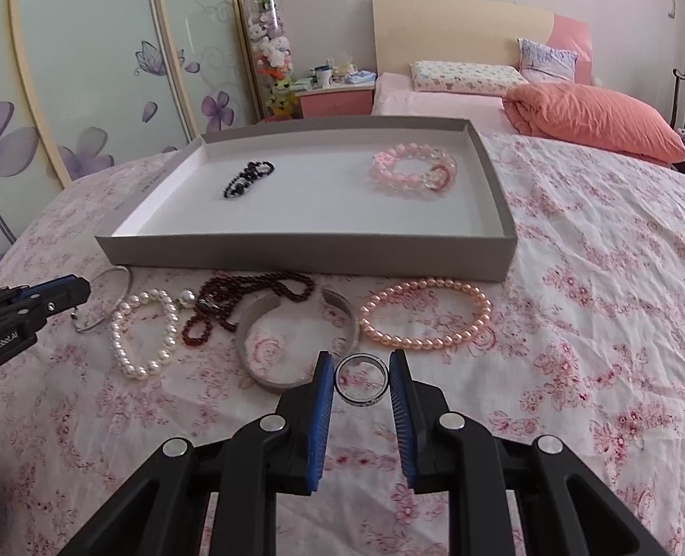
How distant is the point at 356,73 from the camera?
68.85 inches

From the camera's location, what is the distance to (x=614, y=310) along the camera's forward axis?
5.96 inches

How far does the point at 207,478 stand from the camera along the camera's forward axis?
63 millimetres

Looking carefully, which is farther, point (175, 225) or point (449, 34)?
point (449, 34)

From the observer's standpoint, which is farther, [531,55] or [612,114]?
[531,55]

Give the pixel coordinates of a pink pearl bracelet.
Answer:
(423, 312)

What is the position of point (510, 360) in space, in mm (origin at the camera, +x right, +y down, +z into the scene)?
(85, 42, 146)

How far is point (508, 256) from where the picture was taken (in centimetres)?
16.5

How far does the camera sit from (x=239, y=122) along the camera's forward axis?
1.89 meters

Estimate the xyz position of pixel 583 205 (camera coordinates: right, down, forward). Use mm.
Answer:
(215, -66, 227)

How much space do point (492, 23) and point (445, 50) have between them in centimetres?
38.8

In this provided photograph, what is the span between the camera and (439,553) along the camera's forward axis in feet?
0.29

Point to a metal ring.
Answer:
(361, 377)

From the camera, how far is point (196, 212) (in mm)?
284

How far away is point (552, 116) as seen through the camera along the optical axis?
0.78 metres

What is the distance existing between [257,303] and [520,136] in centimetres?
36.4

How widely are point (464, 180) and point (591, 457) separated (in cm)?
23.6

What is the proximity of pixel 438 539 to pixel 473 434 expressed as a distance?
7.1 cm
